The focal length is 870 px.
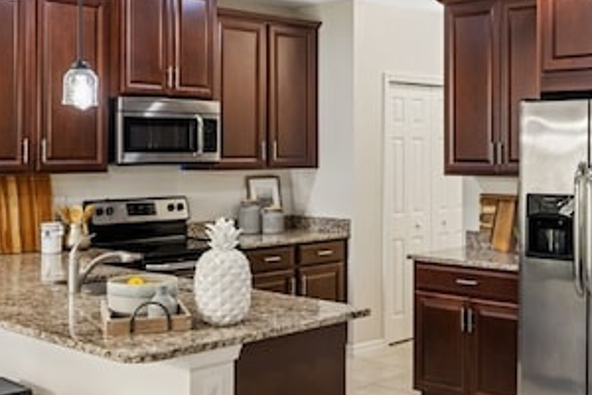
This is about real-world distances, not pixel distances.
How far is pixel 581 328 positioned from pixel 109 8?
3.16 metres

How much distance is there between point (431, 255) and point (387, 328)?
1701 millimetres

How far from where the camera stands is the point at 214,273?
290 centimetres

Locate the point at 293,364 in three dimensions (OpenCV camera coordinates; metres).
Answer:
(-0.01, 0.59, 3.15)

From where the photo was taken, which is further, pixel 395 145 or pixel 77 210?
pixel 395 145

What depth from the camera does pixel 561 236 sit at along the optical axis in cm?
420

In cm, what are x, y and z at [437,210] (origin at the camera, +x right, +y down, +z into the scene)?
(113, 10, 695)

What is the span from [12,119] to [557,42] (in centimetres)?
294

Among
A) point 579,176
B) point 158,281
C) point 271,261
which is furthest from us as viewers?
point 271,261

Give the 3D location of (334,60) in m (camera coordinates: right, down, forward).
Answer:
(0.29, -1.01, 6.40)

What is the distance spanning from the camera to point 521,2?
488 centimetres

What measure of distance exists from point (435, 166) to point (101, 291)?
11.6ft

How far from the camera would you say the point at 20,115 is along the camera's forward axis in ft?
16.0

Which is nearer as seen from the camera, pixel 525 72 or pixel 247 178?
pixel 525 72

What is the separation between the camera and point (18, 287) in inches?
156

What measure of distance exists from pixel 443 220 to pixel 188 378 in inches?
177

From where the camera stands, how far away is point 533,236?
4.31 m

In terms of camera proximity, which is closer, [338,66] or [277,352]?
[277,352]

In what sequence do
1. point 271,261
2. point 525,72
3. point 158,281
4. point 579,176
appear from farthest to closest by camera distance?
point 271,261
point 525,72
point 579,176
point 158,281

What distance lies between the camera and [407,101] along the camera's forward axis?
6.67m

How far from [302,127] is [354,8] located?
94cm

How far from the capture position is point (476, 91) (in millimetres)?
5121

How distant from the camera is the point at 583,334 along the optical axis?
412 centimetres
